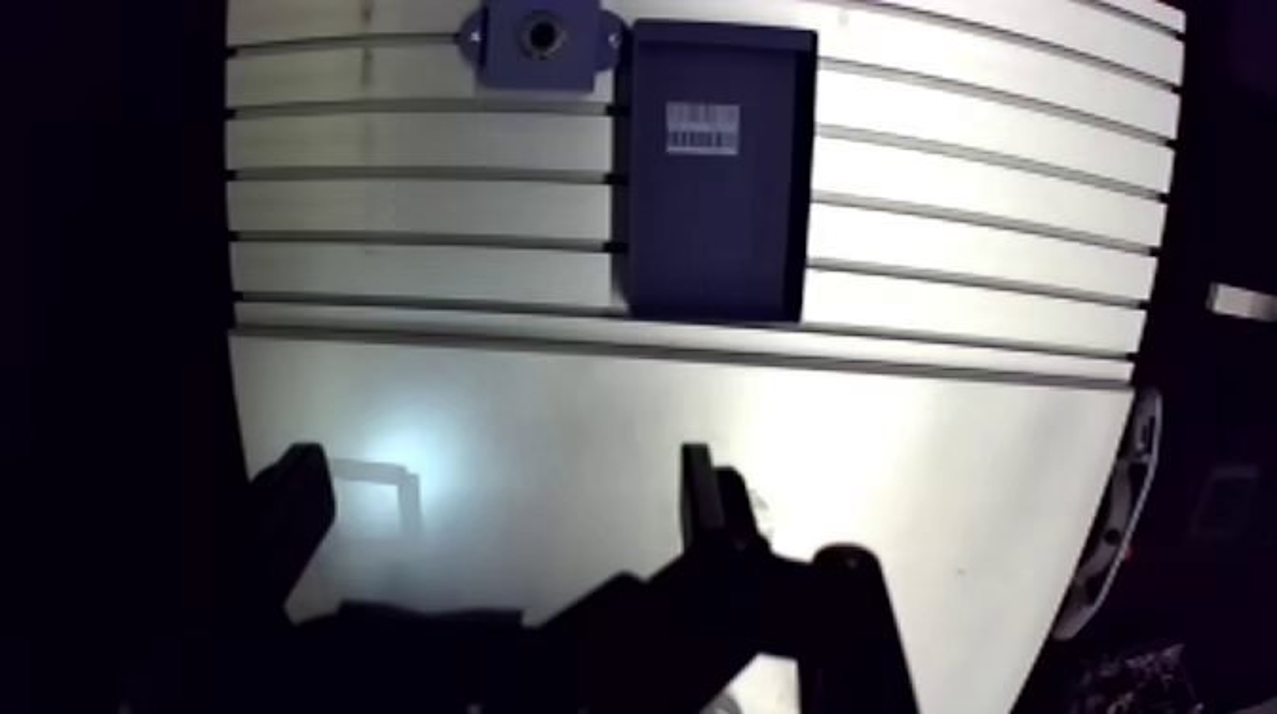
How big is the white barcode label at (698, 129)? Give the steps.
Actual span ≈ 5.0 cm
Edges: (667, 129), (738, 129)
Span in the image = 738 - 667 = 71 px
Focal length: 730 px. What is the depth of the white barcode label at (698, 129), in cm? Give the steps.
Depth = focal length * actual span / span in the image = 730 * 5.0 / 71 = 51.4 cm
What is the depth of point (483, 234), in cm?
52.1
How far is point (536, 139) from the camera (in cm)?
49.8
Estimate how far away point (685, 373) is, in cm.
55.0
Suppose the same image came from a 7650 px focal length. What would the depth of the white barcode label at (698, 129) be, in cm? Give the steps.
Depth = focal length * actual span / span in the image = 7650 * 5.0 / 71 = 538.7 cm
